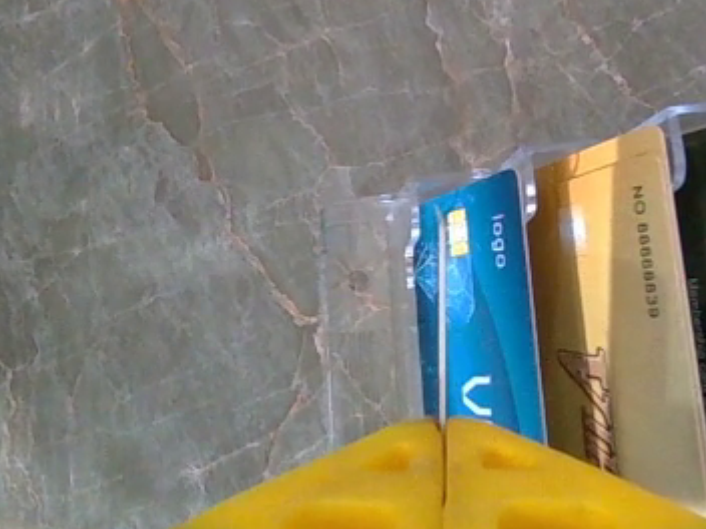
Ignoring left-right and up-down, how far ahead of the fingers along the gripper's pointing direction is the blue credit card near 478,311? Tell me briefly.

The blue credit card near 478,311: 7.5 centimeters.

Does the ray from the fingers go within 2 centimeters of the blue credit card near 478,311? Return a boolean.

False

